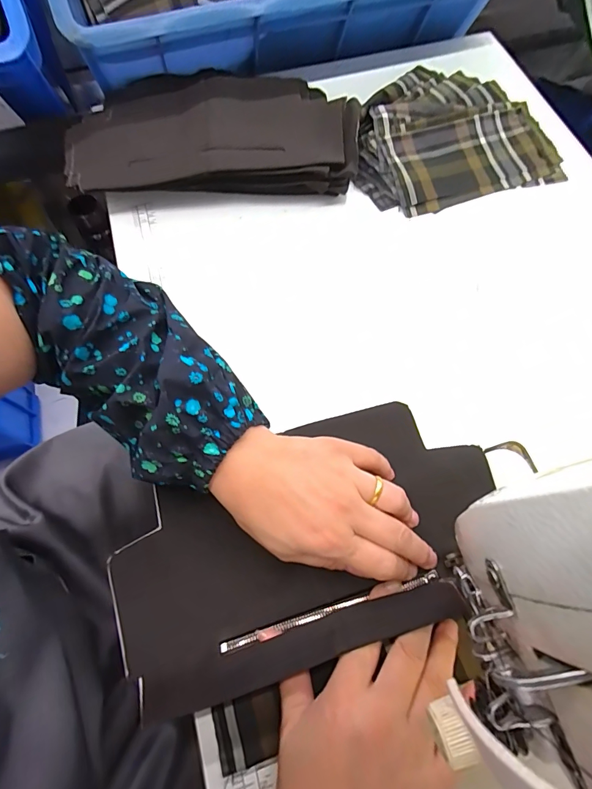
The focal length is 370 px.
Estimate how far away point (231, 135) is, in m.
0.392
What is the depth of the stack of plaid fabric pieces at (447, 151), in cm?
42.0
